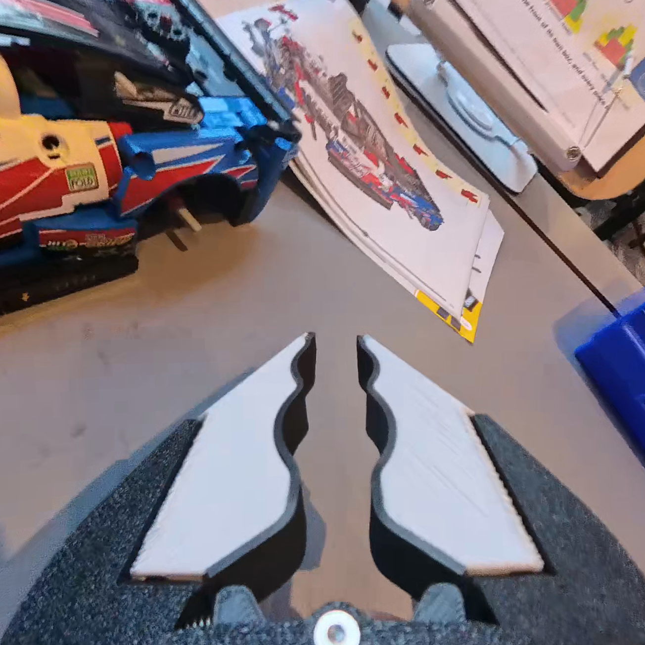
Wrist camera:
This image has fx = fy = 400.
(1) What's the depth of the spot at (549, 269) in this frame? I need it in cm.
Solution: It's about 42.9 centimetres away.
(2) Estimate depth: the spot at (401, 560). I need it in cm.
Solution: Close to 6.5 centimetres.
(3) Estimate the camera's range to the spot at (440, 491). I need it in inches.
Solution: It's roughly 2.8 inches from the lens.
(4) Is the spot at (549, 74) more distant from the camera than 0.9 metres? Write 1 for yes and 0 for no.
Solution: 0
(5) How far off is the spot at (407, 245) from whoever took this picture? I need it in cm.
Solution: That's 30.5 centimetres.
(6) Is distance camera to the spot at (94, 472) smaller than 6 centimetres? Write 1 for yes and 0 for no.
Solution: 0
